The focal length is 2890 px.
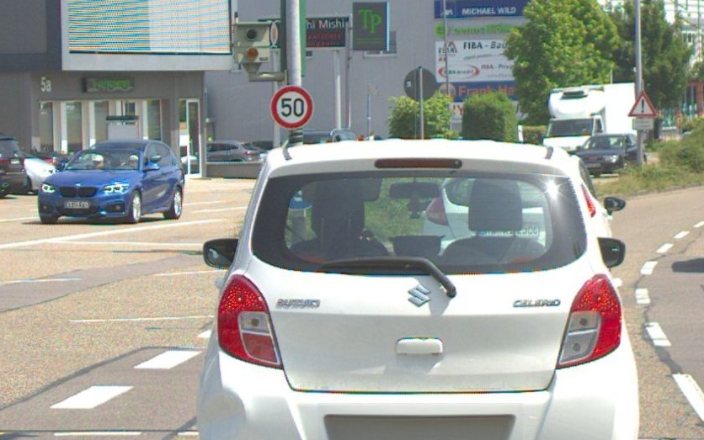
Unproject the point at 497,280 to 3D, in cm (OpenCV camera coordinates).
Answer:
(52, 22, 1041)

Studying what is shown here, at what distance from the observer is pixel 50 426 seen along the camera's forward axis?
15.6 m

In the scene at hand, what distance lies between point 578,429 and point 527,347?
33cm

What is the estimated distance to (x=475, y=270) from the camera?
1050 cm

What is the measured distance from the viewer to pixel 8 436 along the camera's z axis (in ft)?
49.5

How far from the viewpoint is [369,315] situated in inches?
395

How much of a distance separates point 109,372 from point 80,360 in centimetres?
112

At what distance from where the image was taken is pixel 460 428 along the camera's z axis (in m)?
10.00

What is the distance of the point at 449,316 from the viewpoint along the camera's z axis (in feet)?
32.8

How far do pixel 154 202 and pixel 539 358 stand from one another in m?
41.3

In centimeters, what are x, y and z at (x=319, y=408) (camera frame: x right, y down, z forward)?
(-11, 65, 1007)

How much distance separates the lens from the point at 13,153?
73278 millimetres

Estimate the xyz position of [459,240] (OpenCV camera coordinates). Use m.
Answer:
(0.37, 0.07, 10.11)

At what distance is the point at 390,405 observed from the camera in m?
10.0

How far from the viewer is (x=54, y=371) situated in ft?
62.8
